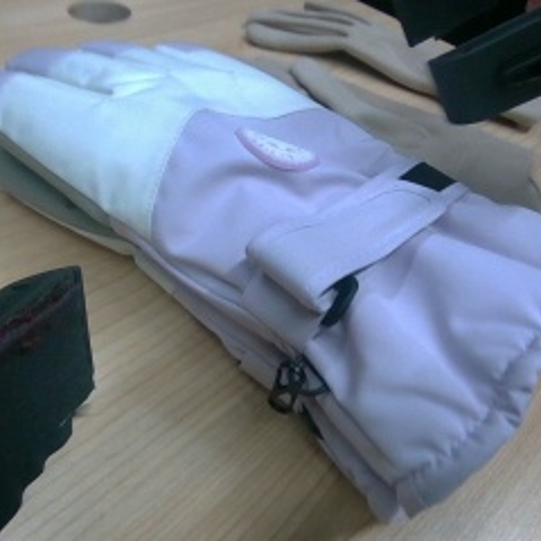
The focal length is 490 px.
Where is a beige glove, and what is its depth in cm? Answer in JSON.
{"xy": [488, 163], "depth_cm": 30.6}
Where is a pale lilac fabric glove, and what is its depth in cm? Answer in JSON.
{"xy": [379, 287], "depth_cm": 13.8}
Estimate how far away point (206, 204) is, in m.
0.16
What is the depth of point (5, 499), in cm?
6.5
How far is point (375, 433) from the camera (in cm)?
12.5
